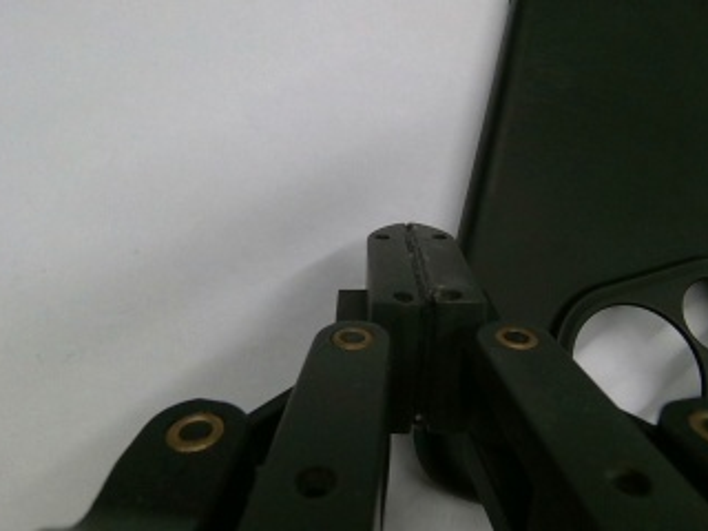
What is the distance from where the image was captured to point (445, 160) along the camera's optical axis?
0.13 m

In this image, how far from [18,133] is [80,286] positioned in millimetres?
46

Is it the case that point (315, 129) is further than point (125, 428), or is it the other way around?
point (315, 129)

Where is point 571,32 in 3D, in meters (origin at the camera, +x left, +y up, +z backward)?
(-0.063, 0.067, -0.135)

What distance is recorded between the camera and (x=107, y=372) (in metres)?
0.11

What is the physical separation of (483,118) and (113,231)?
0.10 m

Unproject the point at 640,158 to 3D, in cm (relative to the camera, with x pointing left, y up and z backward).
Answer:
(-7.5, 2.8, -12.2)

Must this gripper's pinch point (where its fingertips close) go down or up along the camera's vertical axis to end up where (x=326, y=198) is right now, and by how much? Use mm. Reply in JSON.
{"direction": "up", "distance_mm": 19}

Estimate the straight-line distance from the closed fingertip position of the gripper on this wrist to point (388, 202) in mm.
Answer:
24

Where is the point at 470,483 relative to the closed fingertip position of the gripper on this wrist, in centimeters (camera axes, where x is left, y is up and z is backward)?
(-0.9, -4.1, 1.7)

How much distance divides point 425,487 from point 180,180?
9.3cm

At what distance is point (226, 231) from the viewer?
4.71 inches

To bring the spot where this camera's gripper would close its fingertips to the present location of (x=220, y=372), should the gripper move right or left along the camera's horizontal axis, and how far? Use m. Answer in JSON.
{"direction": "left", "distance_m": 0.044}

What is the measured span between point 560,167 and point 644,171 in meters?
0.02

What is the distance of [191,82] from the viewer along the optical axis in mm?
134

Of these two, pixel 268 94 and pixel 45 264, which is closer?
pixel 45 264

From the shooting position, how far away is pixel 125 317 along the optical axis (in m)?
0.11

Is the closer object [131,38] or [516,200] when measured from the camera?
[516,200]

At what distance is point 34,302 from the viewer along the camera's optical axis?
0.364 ft

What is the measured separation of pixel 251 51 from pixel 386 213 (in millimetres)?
63

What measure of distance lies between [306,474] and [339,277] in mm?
74

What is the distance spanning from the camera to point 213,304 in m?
0.11

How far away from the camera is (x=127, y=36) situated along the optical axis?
0.14m

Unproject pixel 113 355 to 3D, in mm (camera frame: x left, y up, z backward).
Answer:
(53, -20, -108)

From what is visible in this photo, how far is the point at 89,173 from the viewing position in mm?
123
